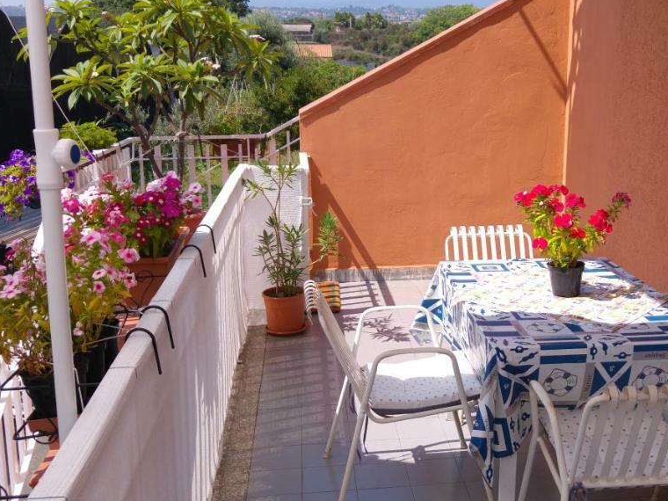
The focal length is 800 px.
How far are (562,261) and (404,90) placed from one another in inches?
144

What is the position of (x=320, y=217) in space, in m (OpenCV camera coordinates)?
(-0.11, -0.29, 6.98)

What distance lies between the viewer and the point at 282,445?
12.7 ft

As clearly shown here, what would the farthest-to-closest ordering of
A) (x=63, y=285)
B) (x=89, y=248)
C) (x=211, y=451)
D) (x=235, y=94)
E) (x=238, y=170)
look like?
1. (x=235, y=94)
2. (x=238, y=170)
3. (x=211, y=451)
4. (x=89, y=248)
5. (x=63, y=285)

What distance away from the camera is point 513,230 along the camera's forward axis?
4909 millimetres

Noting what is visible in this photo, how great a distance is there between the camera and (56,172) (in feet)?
5.95

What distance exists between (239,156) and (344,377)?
11.4 feet

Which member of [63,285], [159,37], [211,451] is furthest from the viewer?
[159,37]

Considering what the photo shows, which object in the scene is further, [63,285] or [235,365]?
[235,365]

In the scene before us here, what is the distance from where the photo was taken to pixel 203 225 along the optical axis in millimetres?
3647

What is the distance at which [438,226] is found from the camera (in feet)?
23.2

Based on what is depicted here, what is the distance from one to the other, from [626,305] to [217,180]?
6.23 meters

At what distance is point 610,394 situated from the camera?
2.28 meters

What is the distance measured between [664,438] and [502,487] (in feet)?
2.19

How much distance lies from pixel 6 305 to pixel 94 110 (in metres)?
13.4

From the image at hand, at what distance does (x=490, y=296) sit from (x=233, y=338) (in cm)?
173

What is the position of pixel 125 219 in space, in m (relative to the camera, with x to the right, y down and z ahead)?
(-0.82, -0.12, 3.24)

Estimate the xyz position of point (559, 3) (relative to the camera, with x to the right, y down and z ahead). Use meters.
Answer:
(1.92, -2.11, 6.69)

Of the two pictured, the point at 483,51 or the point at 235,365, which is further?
the point at 483,51

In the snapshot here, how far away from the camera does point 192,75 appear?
4.32m

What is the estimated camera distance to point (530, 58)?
6760 mm

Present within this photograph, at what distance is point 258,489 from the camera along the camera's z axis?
3.46m

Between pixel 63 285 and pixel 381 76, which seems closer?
pixel 63 285
